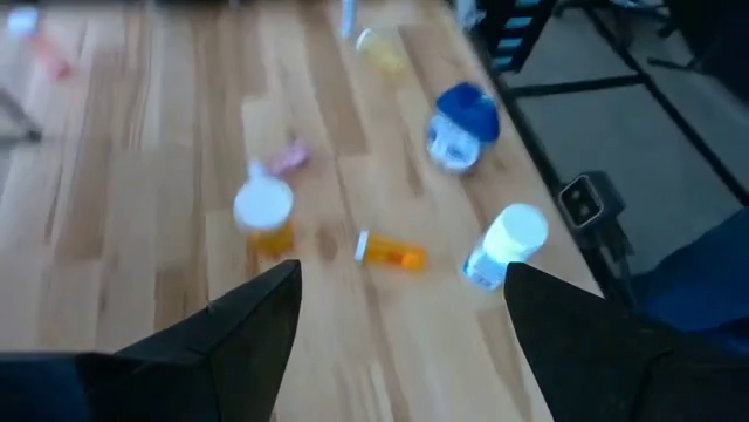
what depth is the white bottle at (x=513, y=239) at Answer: 29 cm
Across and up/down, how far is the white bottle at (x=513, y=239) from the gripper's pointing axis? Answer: Right by 9 cm, down by 6 cm
